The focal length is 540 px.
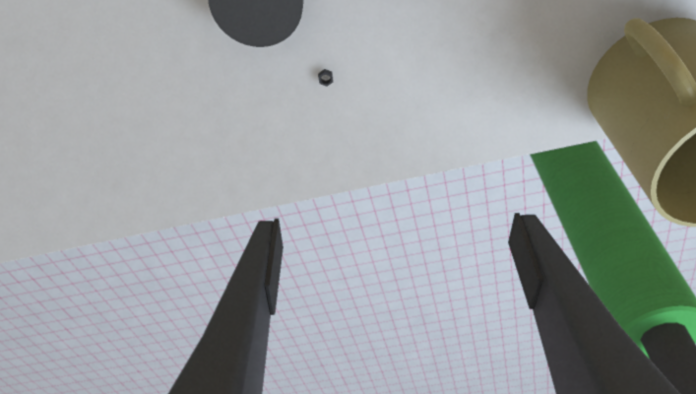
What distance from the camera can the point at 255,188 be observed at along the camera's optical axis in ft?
1.42

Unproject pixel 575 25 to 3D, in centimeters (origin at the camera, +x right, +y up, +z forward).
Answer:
(14.7, 11.1, 34.7)

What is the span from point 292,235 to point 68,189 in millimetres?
1259

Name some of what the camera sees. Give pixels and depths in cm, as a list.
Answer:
- nut [325, 82]: 36.8 cm
- mug [664, 119]: 29.7 cm

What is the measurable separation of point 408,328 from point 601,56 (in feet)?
5.76

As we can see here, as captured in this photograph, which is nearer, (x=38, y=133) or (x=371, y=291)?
(x=38, y=133)

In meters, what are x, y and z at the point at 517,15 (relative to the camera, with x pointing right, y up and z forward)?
(0.108, 0.116, 0.342)

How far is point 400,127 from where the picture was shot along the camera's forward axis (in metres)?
0.40

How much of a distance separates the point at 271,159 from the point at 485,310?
1.70 meters

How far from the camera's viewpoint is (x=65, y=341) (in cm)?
202.5

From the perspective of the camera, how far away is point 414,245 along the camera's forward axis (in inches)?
67.82

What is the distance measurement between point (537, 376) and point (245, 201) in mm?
2156

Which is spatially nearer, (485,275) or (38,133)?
(38,133)

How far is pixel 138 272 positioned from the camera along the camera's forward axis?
1.78m

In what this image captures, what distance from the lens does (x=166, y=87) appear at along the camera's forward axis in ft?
1.22

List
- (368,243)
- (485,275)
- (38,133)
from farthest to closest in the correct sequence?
1. (485,275)
2. (368,243)
3. (38,133)

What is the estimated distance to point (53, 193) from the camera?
433mm

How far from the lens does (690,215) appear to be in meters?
0.33
